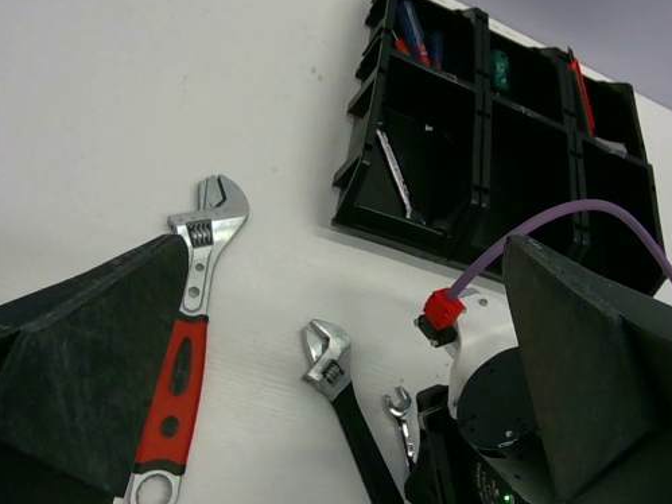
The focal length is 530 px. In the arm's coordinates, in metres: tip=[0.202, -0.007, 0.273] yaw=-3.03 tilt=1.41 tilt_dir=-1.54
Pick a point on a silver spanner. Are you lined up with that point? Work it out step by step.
Silver spanner: pixel (397, 408)
Where the gripper would land, going straight down: (200, 386)
Error right in the image ~ 0.165 m
Error up in the image ~ -0.006 m
Image right, in the arm's axes = (cos(yaw), sin(yaw)) = (cos(-3.03), sin(-3.03)) = (-0.994, -0.111)
Image up, in the arm's axes = (-sin(yaw), cos(yaw)) = (0.111, -0.994)
Move = error right * image right + error up * image up = 0.165 * (-0.994, -0.111) + (-0.006) * (0.111, -0.994) = (-0.165, -0.012) m
Target = tip + move = (0.202, -0.007) + (-0.165, -0.012) = (0.037, -0.019) m
Distance to move = sqrt((-0.165)**2 + (-0.012)**2) = 0.165 m
Lined up (within 0.02 m)? 0.165 >= 0.02, so no
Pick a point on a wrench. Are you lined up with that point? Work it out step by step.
Wrench: pixel (206, 228)
Where the gripper would land, going straight down: (200, 386)
Error right in the image ~ -0.011 m
Error up in the image ~ 0.122 m
Image right, in the arm's axes = (cos(yaw), sin(yaw)) = (cos(-3.03), sin(-3.03)) = (-0.994, -0.111)
Image up, in the arm's axes = (-sin(yaw), cos(yaw)) = (0.111, -0.994)
Move = error right * image right + error up * image up = -0.011 * (-0.994, -0.111) + 0.122 * (0.111, -0.994) = (0.024, -0.120) m
Target = tip + move = (0.202, -0.007) + (0.024, -0.120) = (0.226, -0.127) m
Distance to move = sqrt(0.024**2 + (-0.120)**2) = 0.122 m
Lined up (within 0.02 m)? 0.122 >= 0.02, so no
